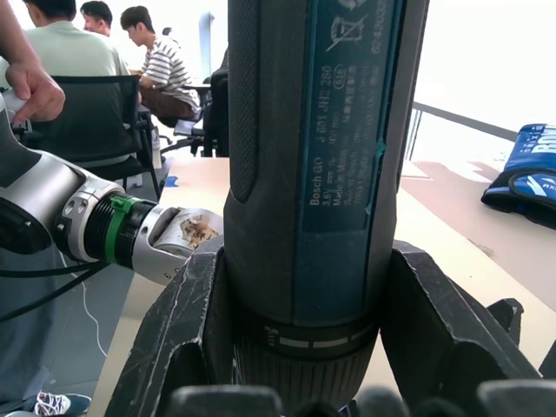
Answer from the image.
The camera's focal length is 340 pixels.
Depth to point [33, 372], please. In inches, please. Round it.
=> Approx. 31 inches.
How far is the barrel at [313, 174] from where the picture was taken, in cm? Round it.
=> Approx. 6 centimetres.
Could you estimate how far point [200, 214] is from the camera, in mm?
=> Approx. 265 millimetres.
